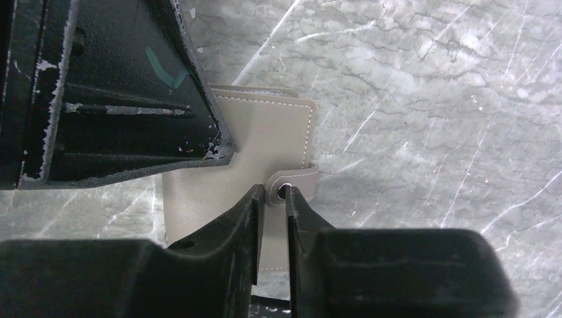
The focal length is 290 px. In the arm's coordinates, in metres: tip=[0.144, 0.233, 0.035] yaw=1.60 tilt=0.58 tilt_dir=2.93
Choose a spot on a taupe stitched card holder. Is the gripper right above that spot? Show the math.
Taupe stitched card holder: pixel (270, 117)
Going straight down, the gripper lands at: (273, 187)
Offset right in the picture ≈ -0.001 m
Offset up in the picture ≈ 0.038 m
Picture right, in the arm's axes = (cos(yaw), sin(yaw)) = (cos(1.60), sin(1.60)) = (-0.029, 1.000)
Picture up, in the arm's axes = (-sin(yaw), cos(yaw)) = (-1.000, -0.029)
Move = offset right × picture right + offset up × picture up = -0.001 × (-0.029, 1.000) + 0.038 × (-1.000, -0.029) = (-0.038, -0.002) m
Target = tip + move = (0.144, 0.233) + (-0.038, -0.002) = (0.106, 0.231) m
Distance to move = √((-0.038)² + (-0.002)²) = 0.038 m
Lined up (within 0.02 m)? 0.038 ≥ 0.02, so no
